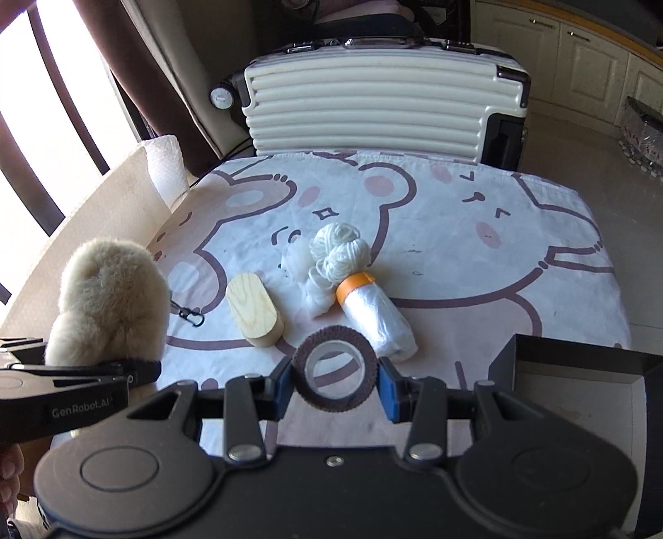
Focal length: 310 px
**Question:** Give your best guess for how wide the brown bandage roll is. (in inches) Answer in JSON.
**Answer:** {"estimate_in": 1.4}

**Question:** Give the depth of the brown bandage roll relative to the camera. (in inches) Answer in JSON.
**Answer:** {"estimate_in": 5.2}

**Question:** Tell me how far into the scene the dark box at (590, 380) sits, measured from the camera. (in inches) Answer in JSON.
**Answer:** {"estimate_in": 9.0}

